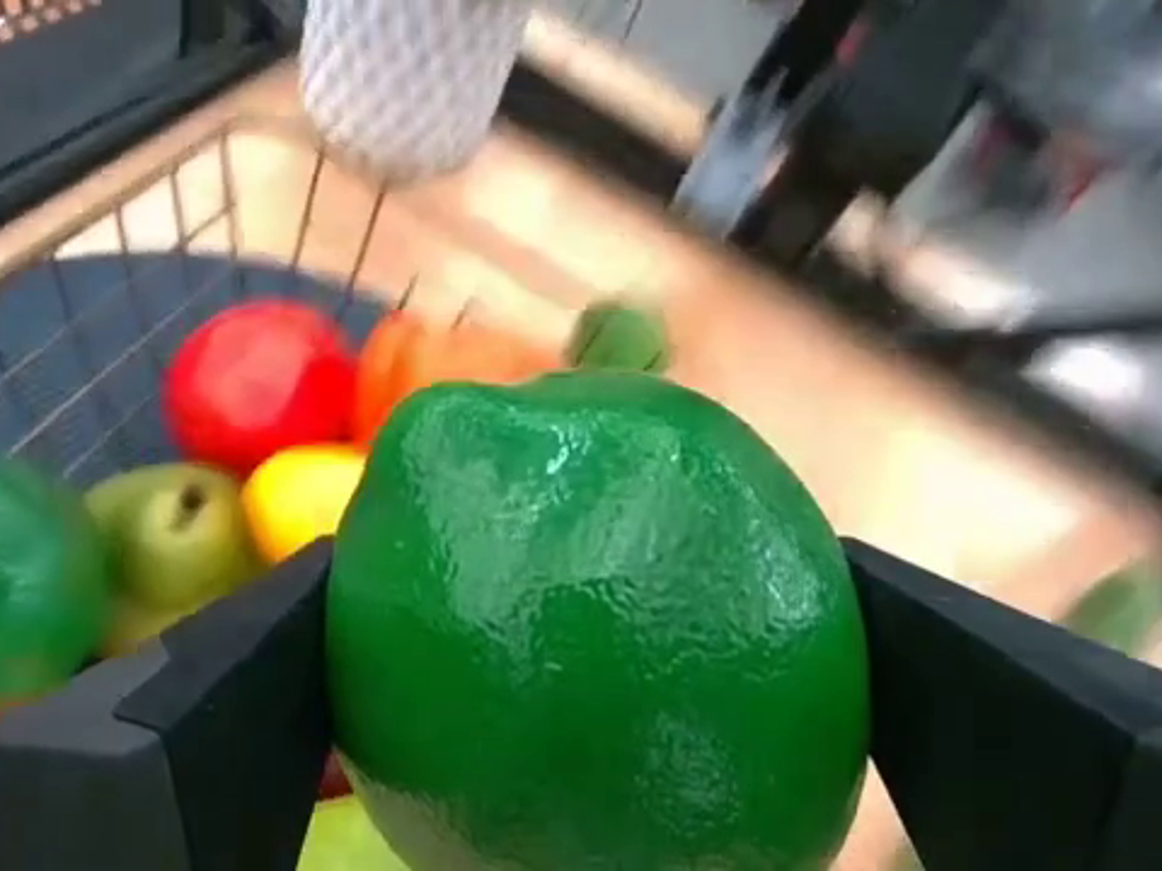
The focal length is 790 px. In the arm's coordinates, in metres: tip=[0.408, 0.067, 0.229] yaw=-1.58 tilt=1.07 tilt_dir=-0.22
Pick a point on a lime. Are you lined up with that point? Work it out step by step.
Lime: pixel (594, 618)
Spot straight below the gripper: (587, 579)
Offset right in the picture ~ -0.013 m
Offset up in the picture ~ -0.020 m
Picture right, in the arm's axes = (cos(yaw), sin(yaw)) = (cos(-1.58), sin(-1.58)) = (-0.009, -1.000)
Picture up, in the arm's axes = (-sin(yaw), cos(yaw)) = (1.000, -0.009)
Move = offset right * picture right + offset up * picture up = -0.013 * (-0.009, -1.000) + (-0.020) * (1.000, -0.009) = (-0.020, 0.013) m
Goal = tip + move = (0.408, 0.067) + (-0.020, 0.013) = (0.388, 0.080) m
Distance to move = sqrt((-0.020)**2 + 0.013**2) = 0.024 m
Lined up (within 0.02 m)? 0.024 >= 0.02, so no
